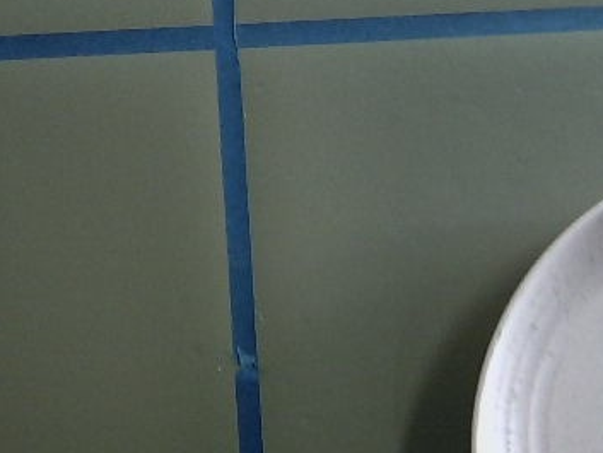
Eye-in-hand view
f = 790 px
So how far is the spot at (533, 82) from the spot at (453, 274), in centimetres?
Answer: 8.7 centimeters
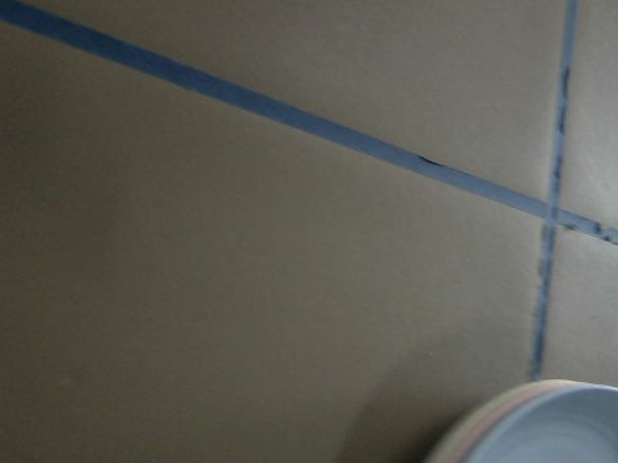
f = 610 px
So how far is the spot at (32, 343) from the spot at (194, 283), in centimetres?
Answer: 6.8 centimeters
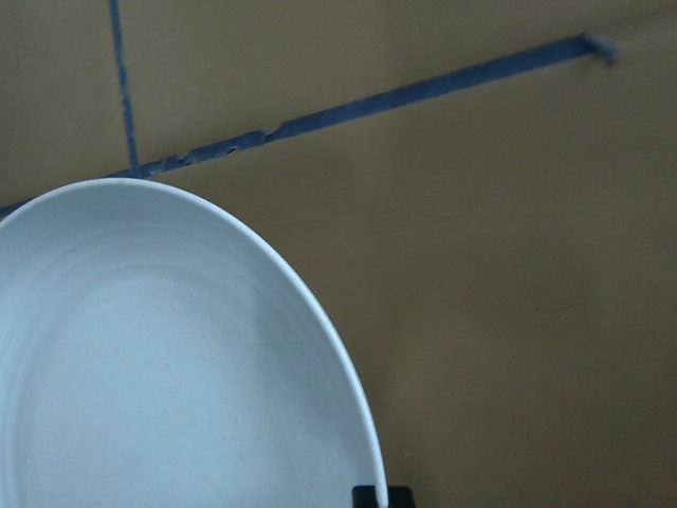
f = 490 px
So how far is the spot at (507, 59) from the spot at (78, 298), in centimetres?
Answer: 22.1 centimeters
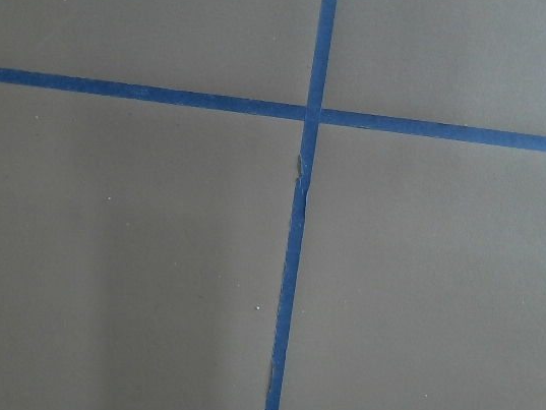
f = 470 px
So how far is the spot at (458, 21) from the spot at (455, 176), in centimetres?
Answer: 10.4 centimeters
